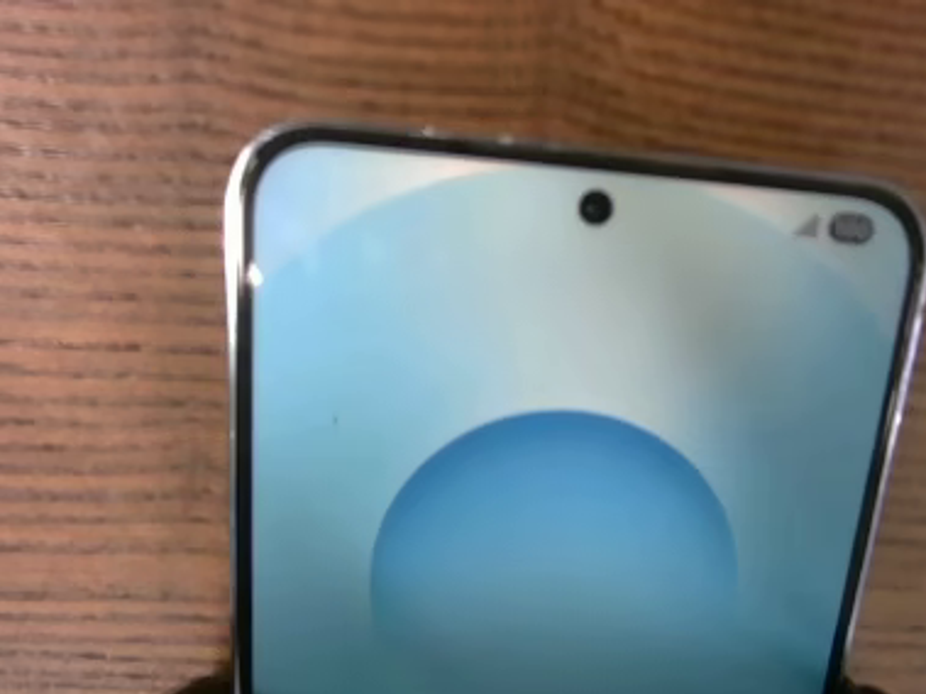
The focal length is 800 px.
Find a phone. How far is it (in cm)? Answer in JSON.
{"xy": [572, 343], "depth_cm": 8.3}
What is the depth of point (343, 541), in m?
0.087
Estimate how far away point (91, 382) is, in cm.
8.7
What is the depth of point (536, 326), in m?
0.082
